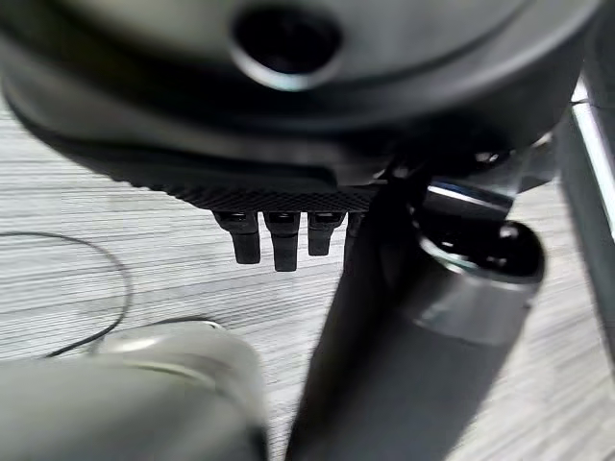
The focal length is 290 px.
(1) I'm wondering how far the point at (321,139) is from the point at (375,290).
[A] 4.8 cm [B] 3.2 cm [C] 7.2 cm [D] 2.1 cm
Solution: [B] 3.2 cm
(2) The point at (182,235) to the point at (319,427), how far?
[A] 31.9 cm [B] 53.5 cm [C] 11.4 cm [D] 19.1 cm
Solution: [B] 53.5 cm
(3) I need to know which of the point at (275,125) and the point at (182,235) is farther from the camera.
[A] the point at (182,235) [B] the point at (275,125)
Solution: [A] the point at (182,235)
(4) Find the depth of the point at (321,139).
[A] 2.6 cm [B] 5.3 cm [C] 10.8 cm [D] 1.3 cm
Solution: [B] 5.3 cm
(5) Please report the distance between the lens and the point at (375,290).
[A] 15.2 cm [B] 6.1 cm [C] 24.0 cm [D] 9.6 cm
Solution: [B] 6.1 cm
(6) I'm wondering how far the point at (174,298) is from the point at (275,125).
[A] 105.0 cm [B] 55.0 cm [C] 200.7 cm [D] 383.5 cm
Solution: [B] 55.0 cm
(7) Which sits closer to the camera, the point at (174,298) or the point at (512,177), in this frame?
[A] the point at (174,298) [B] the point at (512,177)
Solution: [B] the point at (512,177)
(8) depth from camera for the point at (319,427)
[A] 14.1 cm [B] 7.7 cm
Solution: [B] 7.7 cm
